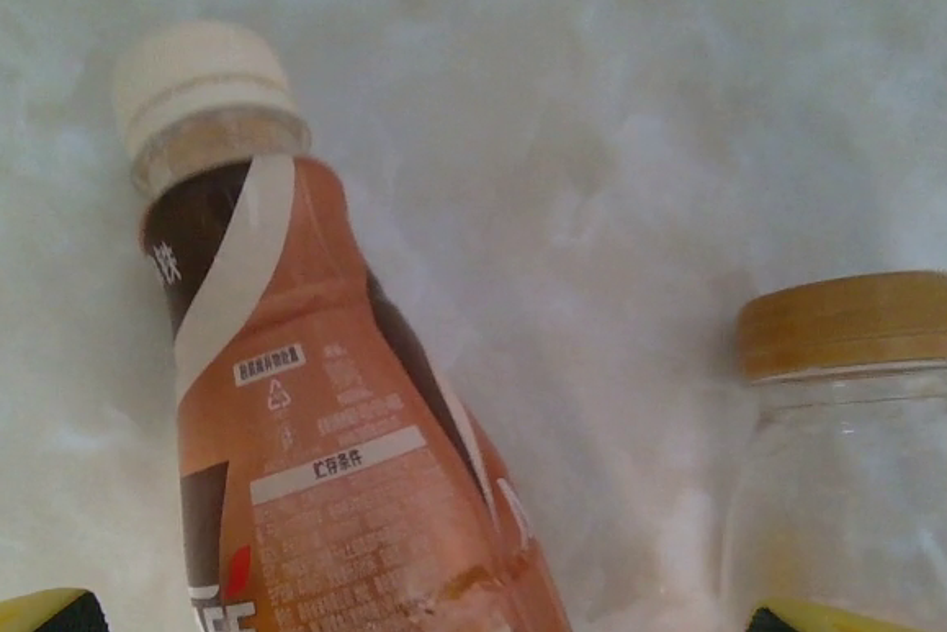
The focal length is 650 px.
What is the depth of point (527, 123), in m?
0.149
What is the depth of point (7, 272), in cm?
13.1
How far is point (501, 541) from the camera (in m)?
0.093
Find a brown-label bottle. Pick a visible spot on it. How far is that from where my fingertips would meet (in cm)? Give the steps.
Where the fingertips would meet: pixel (423, 626), depth: about 9.4 cm
Brown-label bottle: pixel (363, 534), depth: about 8.7 cm
Ahead = object depth - fingertip depth = 8.7 - 9.4 = -0.7 cm
Right of the fingertips: about -0.8 cm
Down from the fingertips: about -1.5 cm
Total distance = sqrt(ahead^2 + right^2 + down^2) = sqrt((-0.7)^2 + (-0.8)^2 + (-1.5)^2) = 1.8 cm
